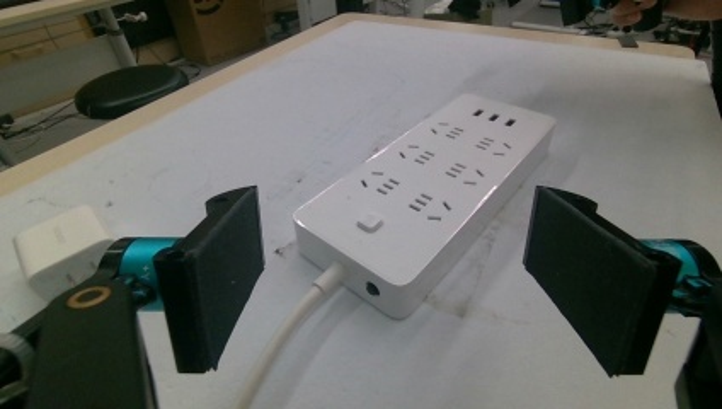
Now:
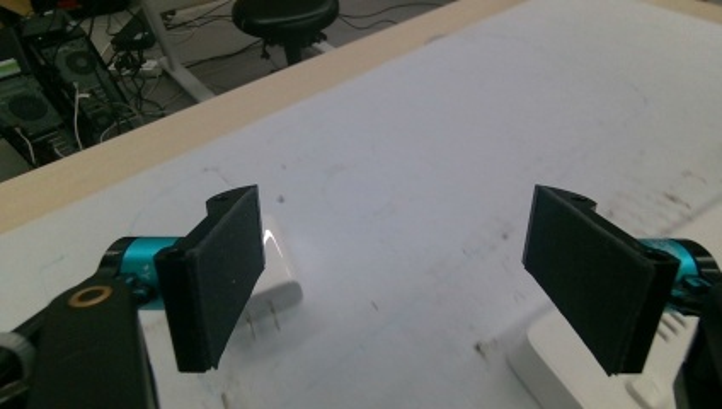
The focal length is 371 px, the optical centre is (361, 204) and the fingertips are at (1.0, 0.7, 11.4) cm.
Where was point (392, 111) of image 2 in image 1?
[210, 124]
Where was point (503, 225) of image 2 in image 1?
[298, 174]
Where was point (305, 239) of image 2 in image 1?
[131, 224]
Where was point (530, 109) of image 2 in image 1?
[320, 101]
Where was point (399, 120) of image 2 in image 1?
[216, 129]
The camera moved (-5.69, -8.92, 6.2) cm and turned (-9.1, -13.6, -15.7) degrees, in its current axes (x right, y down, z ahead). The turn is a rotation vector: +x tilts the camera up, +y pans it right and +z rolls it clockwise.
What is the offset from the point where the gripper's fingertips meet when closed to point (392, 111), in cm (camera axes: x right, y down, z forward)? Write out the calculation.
In image 1: (210, 124)
Lens distortion: small
Without the rotation = (210, 124) rotated by (9.1, 13.6, 15.7) degrees = (334, 40)
Disparity in y = 40 - 111 = -71 px
Pixels from centre = 40 - 204 = -164 px
Depth = (focal length * move down - pixels from centre * move ahead) / disparity = (371 * (-8.92) - (-164) * 6.2) / (-71) = (-3309.32 - (-1016.8)) / (-71) = -2292.52 / (-71) = 32.3 cm
Right of the camera = (x - centre x) * depth / focal length = (392 - 361) * 32.3 / 371 = 2.7 cm
Down from the camera = (y - centre y) * depth / focal length = (111 - 204) * 32.3 / 371 = -8.1 cm
From the fingertips = (right, down, depth) - fingertips = (2.7, -8.1, 32.3) - (1.0, 0.7, 11.4) = (1.7, -8.8, 20.9) cm
Between the fingers? no
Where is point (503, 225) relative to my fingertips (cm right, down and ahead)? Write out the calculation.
In image 1: (298, 174)
Lens distortion: small
Without the rotation = (298, 174) rotated by (9.1, 13.6, 15.7) degrees = (404, 110)
Disparity in y = 110 - 225 = -115 px
Pixels from centre = 110 - 204 = -94 px
Depth = (focal length * move down - pixels from centre * move ahead) / disparity = (371 * (-8.92) - (-94) * 6.2) / (-115) = (-3309.32 - (-582.8)) / (-115) = -2726.52 / (-115) = 23.7 cm
Right of the camera = (x - centre x) * depth / focal length = (503 - 361) * 23.7 / 371 = 9.1 cm
Down from the camera = (y - centre y) * depth / focal length = (225 - 204) * 23.7 / 371 = 1.3 cm
From the fingertips = (right, down, depth) - fingertips = (9.1, 1.3, 23.7) - (1.0, 0.7, 11.4) = (8.1, 0.6, 12.3) cm
Between the fingers? no
